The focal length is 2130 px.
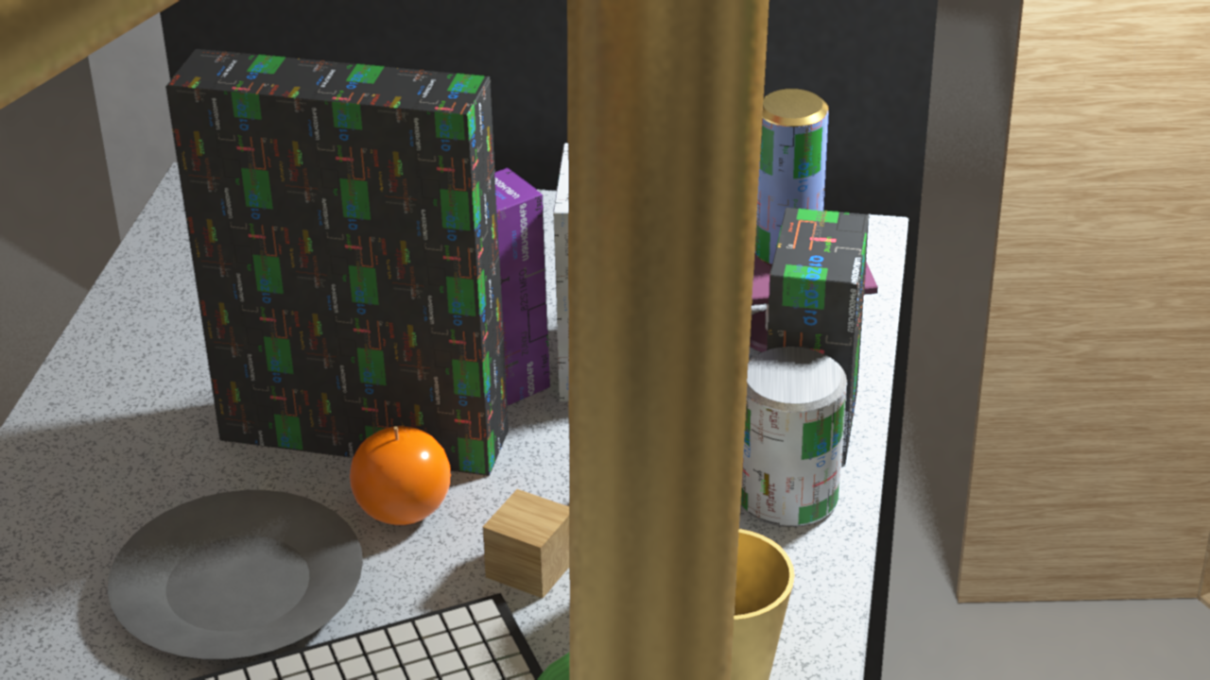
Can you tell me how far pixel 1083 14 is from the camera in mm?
2072

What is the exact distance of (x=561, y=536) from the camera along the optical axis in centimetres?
145.0

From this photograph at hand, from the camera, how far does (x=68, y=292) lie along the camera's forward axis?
309.0 centimetres

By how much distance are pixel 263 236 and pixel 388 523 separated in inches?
8.71

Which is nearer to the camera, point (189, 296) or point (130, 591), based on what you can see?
point (130, 591)

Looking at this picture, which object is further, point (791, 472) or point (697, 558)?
point (791, 472)

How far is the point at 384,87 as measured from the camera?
1.415 m

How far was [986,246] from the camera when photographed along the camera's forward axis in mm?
3150

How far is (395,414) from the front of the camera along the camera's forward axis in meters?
1.544

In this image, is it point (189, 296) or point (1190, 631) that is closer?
point (189, 296)

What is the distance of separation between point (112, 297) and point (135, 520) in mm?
293

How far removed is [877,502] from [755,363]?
5.66 inches

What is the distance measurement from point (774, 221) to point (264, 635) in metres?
0.508

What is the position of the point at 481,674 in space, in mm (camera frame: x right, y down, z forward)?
(-79, 216, 1368)

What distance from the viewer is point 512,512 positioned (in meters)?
1.454

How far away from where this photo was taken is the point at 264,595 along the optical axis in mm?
1452

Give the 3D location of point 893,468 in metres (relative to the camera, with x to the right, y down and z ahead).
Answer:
(0.280, 0.125, 2.061)

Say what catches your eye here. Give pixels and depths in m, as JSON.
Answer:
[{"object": "plate", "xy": [234, 574], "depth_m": 1.469}, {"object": "box", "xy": [344, 251], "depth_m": 1.469}]
